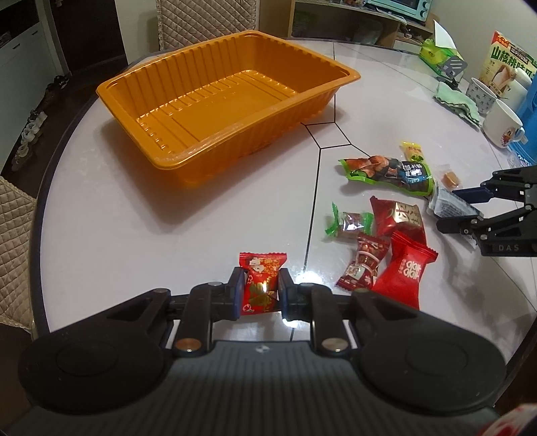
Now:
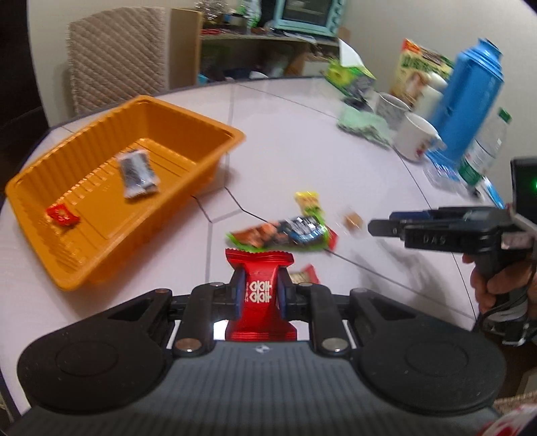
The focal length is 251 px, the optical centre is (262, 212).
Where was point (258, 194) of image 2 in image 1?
[365, 135]
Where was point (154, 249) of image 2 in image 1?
[260, 162]
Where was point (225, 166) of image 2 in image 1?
[334, 106]
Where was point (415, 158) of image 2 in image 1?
[500, 144]
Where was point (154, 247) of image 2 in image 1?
[260, 160]
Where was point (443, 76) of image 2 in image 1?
[529, 74]
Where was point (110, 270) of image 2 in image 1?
[209, 174]
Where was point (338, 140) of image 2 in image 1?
[434, 110]
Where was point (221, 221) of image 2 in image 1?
[330, 149]
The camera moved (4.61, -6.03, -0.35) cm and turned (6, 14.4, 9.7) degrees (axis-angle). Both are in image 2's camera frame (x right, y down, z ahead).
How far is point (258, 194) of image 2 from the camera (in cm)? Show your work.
In image 1: (365, 135)
Lens distortion: too large to triangulate
Depth by eye: about 33.7 cm
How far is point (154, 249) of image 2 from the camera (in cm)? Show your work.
In image 1: (260, 162)
Lens distortion: too large to triangulate
Depth by eye: about 25.9 cm
